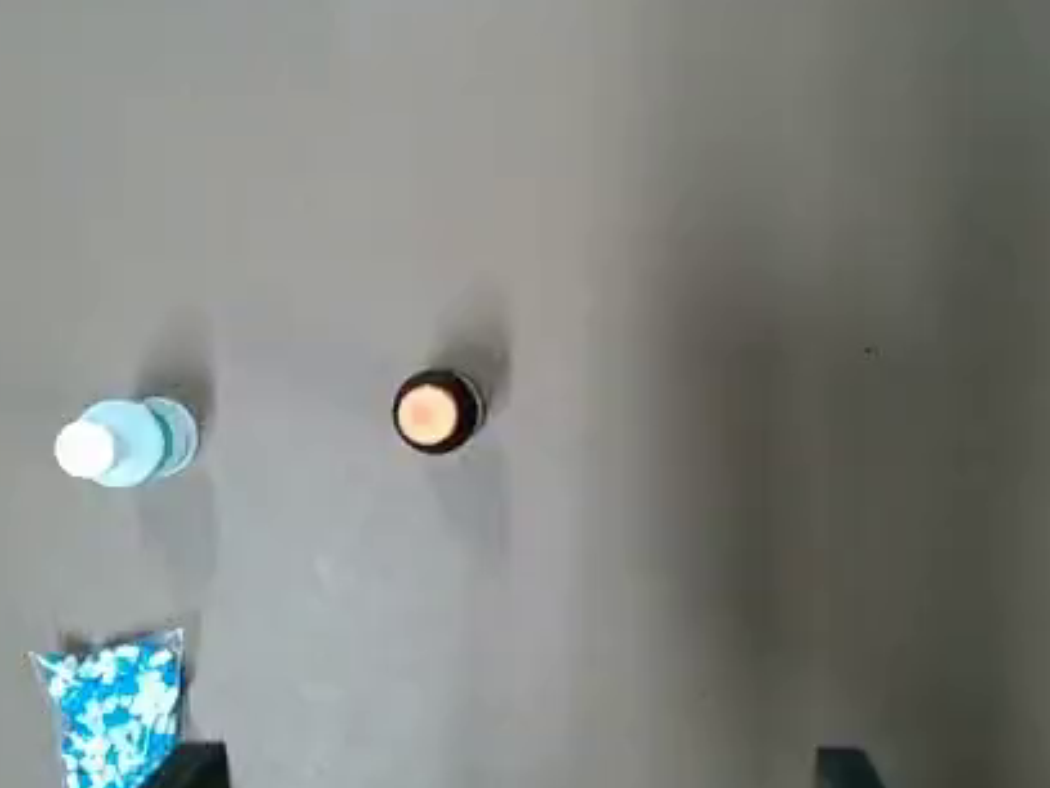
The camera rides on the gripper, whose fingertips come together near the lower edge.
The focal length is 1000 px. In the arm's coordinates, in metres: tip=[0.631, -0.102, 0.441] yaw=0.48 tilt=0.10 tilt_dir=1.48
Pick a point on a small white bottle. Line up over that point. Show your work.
Small white bottle: at (122, 444)
Spot straight below the gripper: (538, 494)
Error right in the picture ≈ -0.210 m
Error up in the picture ≈ 0.034 m
Picture right, in the arm's axes = (cos(yaw), sin(yaw)) = (cos(0.48), sin(0.48)) = (0.887, 0.462)
Picture up, in the arm's axes = (-sin(yaw), cos(yaw)) = (-0.462, 0.887)
Move = error right × picture right + error up × picture up = -0.210 × (0.887, 0.462) + 0.034 × (-0.462, 0.887) = (-0.202, -0.067) m
Target = tip + move = (0.631, -0.102) + (-0.202, -0.067) = (0.429, -0.169) m
Length of the move = √((-0.202)² + (-0.067)²) = 0.213 m
Lined up before the move (within 0.02 m)? 0.213 ≥ 0.02, so no
